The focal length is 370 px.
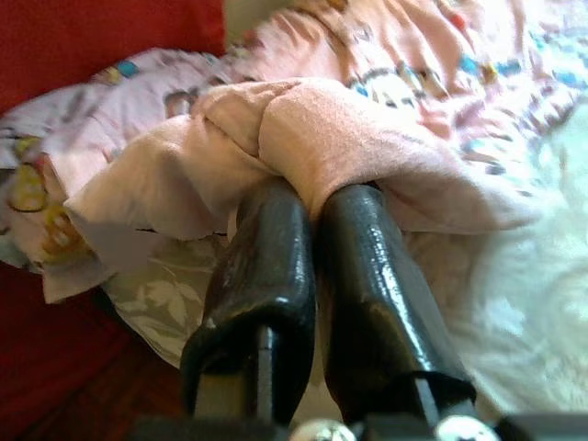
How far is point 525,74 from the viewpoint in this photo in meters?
0.651

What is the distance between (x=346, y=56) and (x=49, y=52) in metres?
0.509

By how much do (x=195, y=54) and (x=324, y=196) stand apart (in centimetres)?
86.7

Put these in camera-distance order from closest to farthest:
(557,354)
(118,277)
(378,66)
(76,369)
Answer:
1. (557,354)
2. (118,277)
3. (378,66)
4. (76,369)

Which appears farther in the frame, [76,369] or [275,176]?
[76,369]

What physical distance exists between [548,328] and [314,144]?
17.43 inches

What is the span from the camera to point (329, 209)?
6.5 centimetres

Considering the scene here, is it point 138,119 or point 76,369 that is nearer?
point 138,119

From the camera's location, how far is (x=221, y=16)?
32.70 inches

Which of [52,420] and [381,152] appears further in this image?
[52,420]

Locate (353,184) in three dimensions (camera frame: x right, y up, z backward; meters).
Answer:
(0.012, 0.006, -0.071)

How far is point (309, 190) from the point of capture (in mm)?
71

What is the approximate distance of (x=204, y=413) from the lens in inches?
2.49

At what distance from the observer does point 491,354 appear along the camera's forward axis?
0.382 metres

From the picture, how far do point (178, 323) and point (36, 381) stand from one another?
0.522m

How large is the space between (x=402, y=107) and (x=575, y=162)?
10.63 inches

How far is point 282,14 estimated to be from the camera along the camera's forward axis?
90.5 centimetres

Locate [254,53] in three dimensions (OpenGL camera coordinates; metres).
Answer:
(-0.076, 0.340, -0.763)

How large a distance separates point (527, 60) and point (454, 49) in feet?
0.448

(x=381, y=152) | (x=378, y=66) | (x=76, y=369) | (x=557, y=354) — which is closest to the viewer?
(x=381, y=152)

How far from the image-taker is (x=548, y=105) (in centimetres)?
61.3

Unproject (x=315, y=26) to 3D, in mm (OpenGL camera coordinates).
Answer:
(55, 430, -822)

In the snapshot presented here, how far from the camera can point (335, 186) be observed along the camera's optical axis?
6.9cm
